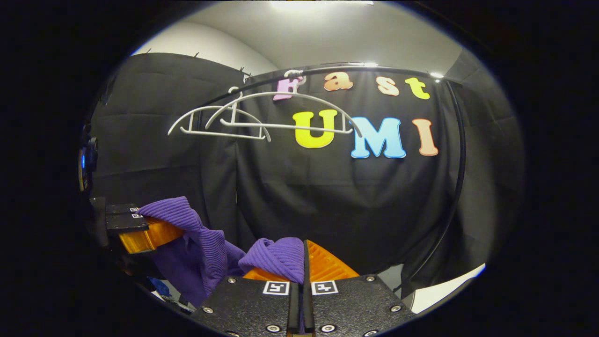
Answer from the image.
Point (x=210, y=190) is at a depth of 0.873 m.
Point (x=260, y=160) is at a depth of 1.049 m.
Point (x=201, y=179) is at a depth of 0.821 m.
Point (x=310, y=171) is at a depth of 0.915 m.
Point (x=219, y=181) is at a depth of 0.944 m.
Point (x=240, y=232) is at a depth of 1.031 m.
